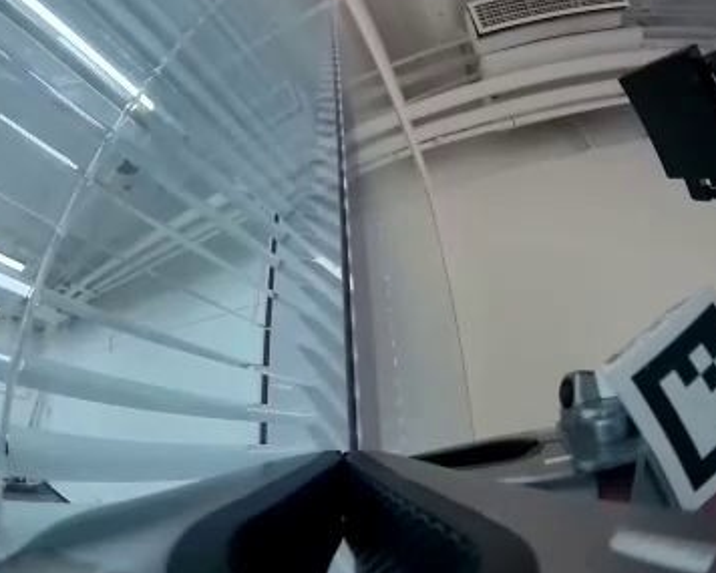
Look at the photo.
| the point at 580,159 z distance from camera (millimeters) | 1528 |
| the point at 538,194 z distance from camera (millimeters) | 1537 |
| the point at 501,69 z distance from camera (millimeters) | 1290 |
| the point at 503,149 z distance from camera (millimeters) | 1707 |
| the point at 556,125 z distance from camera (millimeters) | 1662 |
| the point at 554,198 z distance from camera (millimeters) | 1501 |
